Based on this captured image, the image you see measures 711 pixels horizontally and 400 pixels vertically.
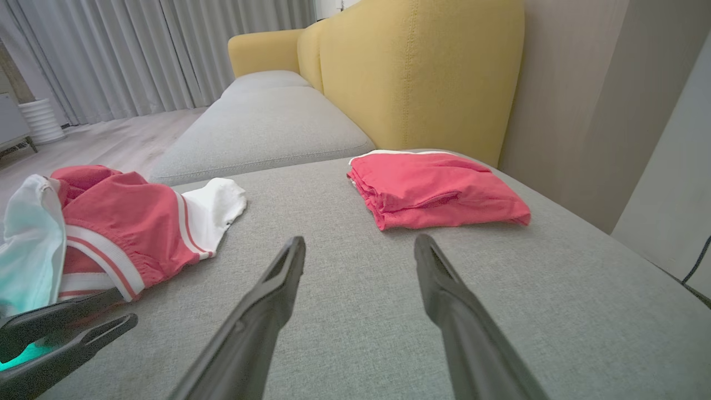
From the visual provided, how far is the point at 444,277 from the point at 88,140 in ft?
10.892

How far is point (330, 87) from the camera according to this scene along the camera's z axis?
4.272 ft

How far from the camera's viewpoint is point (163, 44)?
2.801m

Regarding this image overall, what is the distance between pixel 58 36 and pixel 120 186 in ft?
13.240

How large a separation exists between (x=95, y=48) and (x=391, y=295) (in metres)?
4.082

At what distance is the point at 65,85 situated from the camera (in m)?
2.719

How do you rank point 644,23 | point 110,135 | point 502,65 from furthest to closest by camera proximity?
point 110,135 > point 502,65 > point 644,23

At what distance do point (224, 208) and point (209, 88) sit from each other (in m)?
3.554

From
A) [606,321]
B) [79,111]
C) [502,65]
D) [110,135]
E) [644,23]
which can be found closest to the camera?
[606,321]

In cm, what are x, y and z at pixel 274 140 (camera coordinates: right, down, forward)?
(-20.1, -20.3, 67.5)

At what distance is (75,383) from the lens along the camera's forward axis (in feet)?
0.575

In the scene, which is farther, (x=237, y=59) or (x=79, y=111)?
(x=79, y=111)

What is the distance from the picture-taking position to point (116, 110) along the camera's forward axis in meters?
2.967

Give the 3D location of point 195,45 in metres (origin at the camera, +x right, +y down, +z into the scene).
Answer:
(-1.733, -1.916, 2.887)

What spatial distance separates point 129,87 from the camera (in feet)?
9.476

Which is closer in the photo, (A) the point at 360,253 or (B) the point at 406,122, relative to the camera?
(A) the point at 360,253

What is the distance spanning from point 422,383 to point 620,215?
0.860 meters

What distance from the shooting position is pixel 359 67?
0.795 meters

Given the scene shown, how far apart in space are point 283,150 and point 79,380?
548mm

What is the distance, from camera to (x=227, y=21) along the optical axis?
9.383 feet

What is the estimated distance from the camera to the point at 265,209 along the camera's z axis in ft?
1.094

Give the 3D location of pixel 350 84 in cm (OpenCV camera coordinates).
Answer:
(-1.8, -46.5, 91.7)

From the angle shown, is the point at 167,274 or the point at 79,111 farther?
the point at 79,111
